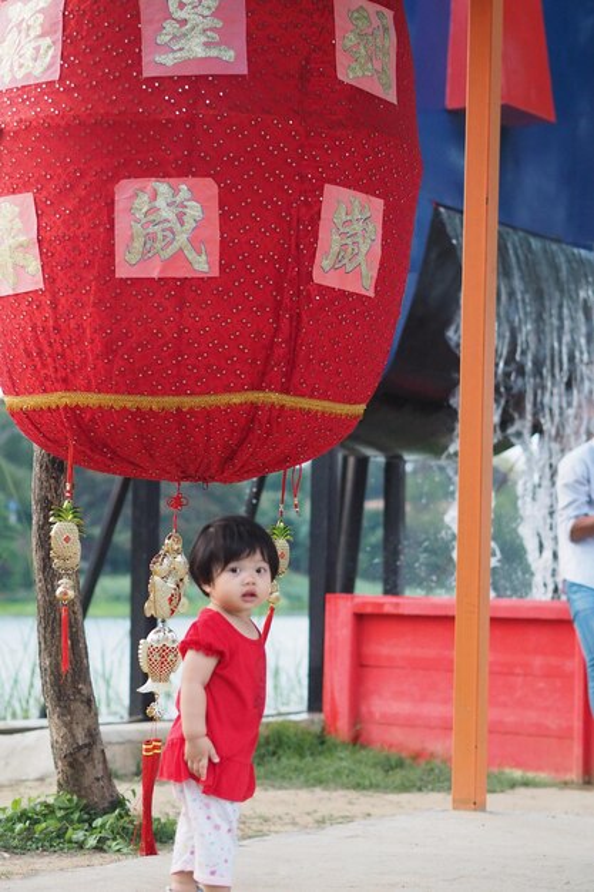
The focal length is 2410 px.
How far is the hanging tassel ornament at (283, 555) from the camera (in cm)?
537.3
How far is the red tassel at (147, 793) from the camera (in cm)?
551.3
